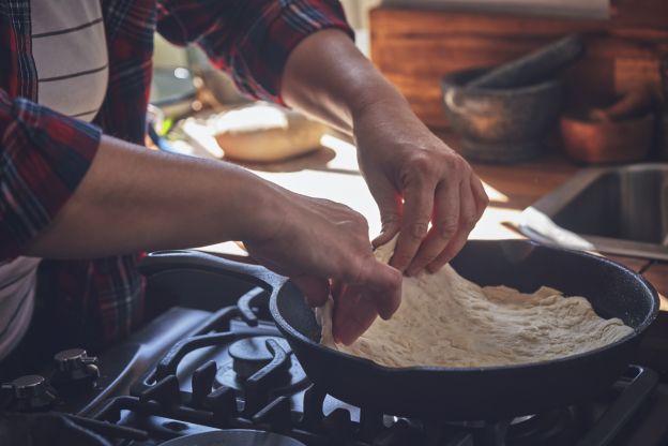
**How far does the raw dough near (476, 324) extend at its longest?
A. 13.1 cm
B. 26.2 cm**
B

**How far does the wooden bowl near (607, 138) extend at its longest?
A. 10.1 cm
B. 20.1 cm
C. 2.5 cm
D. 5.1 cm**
A

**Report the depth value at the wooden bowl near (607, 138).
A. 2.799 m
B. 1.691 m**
B

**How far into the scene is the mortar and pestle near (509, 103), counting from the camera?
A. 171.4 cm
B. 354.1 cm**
A

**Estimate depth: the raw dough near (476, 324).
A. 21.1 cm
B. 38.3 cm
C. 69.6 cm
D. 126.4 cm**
D

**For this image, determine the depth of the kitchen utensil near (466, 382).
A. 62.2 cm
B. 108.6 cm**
B

